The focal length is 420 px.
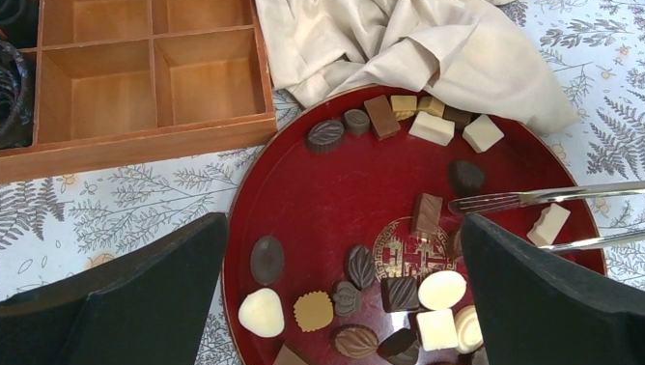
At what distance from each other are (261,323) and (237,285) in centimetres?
3.4

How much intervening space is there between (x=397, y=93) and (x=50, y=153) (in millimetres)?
271

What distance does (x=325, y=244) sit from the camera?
336mm

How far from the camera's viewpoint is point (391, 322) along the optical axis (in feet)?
1.042

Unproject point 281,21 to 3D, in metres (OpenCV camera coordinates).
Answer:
(-0.035, -0.138, 0.353)

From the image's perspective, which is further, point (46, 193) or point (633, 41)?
point (633, 41)

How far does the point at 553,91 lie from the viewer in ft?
1.158

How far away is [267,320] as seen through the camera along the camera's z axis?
0.304 metres

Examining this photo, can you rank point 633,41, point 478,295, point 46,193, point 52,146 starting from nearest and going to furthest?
1. point 478,295
2. point 52,146
3. point 46,193
4. point 633,41

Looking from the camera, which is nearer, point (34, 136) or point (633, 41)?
point (34, 136)

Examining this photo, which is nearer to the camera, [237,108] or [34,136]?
[34,136]

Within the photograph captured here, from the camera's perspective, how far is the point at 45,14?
342 millimetres

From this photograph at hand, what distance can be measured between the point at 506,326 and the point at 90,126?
0.362m

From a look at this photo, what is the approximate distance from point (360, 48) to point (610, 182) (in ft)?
0.864

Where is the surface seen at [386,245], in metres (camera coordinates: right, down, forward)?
(0.053, 0.051, 0.338)

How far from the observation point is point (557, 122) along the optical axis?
35.7cm

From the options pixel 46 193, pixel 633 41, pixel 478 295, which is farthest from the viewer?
pixel 633 41

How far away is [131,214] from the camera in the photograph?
1.126ft

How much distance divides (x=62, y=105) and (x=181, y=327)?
0.311 metres

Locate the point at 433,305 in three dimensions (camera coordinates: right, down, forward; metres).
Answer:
(0.084, 0.093, 0.311)

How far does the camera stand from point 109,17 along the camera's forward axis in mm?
394

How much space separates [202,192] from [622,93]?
41.7 centimetres

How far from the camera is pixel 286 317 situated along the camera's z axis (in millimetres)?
316
